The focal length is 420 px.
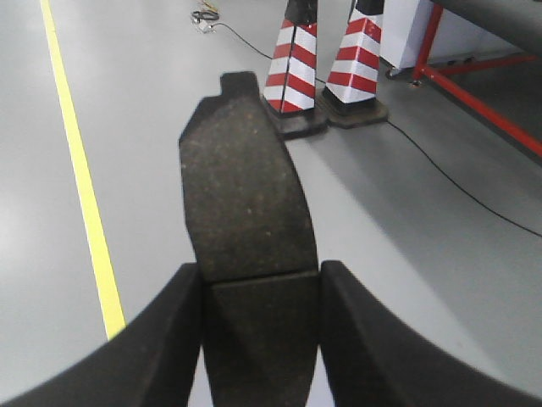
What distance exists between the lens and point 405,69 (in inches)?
100.47

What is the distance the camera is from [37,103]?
2062mm

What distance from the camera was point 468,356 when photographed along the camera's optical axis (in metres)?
1.25

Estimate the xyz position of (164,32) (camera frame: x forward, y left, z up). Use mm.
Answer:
(2818, 648, 1022)

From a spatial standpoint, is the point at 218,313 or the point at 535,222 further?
the point at 535,222

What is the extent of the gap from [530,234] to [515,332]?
0.50m

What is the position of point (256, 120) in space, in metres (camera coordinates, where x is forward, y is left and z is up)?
(0.123, 0.001, 0.019)

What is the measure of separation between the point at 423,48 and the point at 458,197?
1026mm

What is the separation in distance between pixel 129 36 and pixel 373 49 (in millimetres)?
1606

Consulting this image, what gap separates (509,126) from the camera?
2.02 m

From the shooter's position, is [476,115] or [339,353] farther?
[476,115]

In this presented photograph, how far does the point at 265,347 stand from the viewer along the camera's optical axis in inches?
4.98

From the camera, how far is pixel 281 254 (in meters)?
0.12

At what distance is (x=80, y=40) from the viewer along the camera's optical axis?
8.645 feet

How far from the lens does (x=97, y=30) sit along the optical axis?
2753mm

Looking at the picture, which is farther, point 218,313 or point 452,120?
point 452,120

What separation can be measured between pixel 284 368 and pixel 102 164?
5.800 ft

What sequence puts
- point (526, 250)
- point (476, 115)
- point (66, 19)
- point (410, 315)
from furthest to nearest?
point (66, 19) > point (476, 115) > point (526, 250) > point (410, 315)

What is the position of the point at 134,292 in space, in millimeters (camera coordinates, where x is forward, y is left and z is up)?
(1313, 397, -335)

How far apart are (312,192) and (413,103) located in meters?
1.03

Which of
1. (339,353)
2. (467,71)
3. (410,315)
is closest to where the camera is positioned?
(339,353)

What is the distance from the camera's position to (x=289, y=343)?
0.13 metres

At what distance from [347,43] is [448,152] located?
72.1cm
